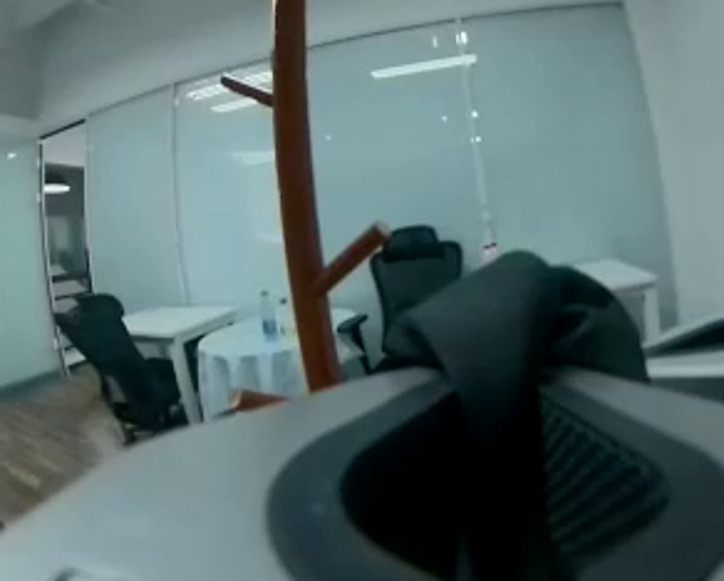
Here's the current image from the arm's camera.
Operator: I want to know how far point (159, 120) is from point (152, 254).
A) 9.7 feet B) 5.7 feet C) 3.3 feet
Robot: C
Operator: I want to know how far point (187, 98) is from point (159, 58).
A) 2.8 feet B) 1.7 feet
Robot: B
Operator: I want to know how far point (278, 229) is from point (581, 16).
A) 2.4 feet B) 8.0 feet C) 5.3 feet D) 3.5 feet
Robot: B
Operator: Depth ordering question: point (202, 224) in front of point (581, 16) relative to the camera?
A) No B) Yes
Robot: A
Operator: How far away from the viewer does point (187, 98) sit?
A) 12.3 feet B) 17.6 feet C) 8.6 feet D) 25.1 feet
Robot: C
